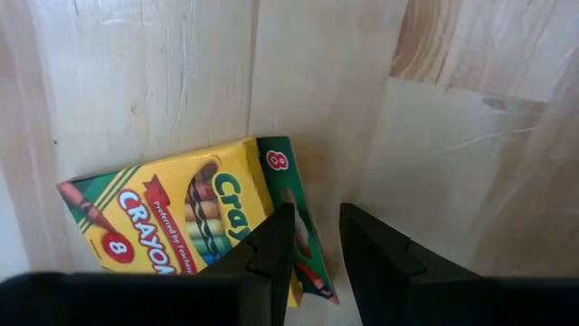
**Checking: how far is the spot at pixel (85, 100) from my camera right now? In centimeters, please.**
12.3

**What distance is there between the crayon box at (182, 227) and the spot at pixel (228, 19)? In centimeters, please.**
8.1

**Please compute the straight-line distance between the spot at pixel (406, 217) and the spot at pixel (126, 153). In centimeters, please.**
11.8

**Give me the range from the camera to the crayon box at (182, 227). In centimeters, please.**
11.9

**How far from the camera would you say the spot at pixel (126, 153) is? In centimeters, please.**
12.8

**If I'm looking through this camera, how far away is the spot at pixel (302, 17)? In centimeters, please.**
9.0

